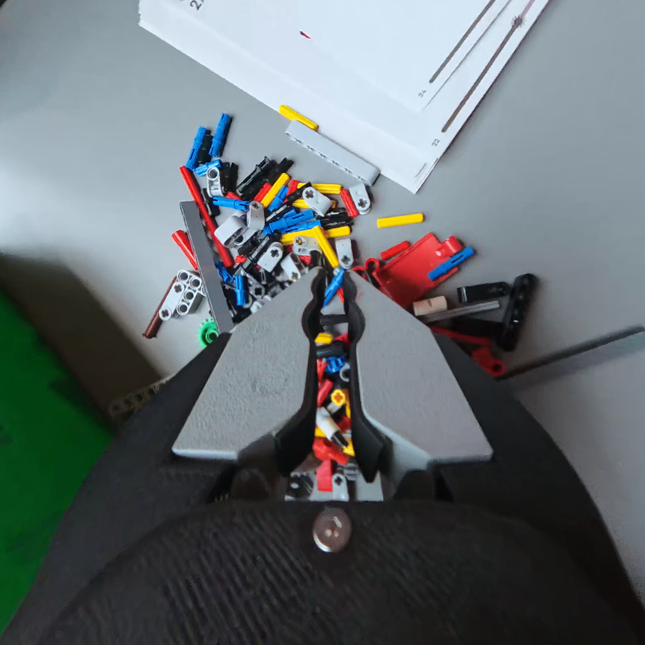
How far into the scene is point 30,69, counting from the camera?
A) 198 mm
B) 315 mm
A
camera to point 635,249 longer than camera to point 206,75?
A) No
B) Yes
A
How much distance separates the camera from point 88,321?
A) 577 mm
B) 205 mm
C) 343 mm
B
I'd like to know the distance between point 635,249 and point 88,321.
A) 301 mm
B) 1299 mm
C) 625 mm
A
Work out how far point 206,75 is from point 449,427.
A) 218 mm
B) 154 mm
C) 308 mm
A
